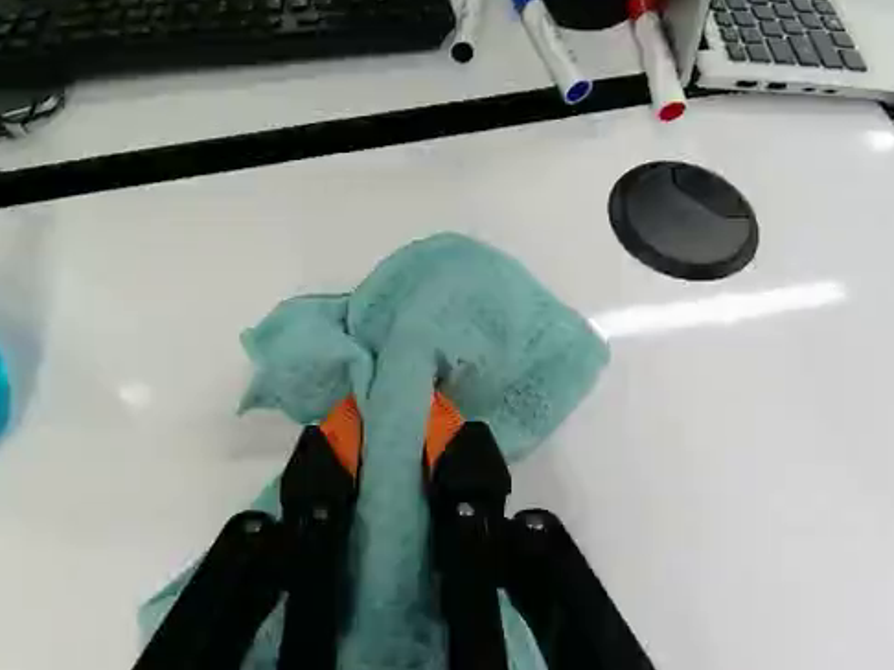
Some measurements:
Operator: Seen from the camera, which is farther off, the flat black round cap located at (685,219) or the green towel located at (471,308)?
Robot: flat black round cap
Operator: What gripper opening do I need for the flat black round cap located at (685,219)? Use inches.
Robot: 3.6
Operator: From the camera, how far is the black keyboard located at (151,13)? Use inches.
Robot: 12.4
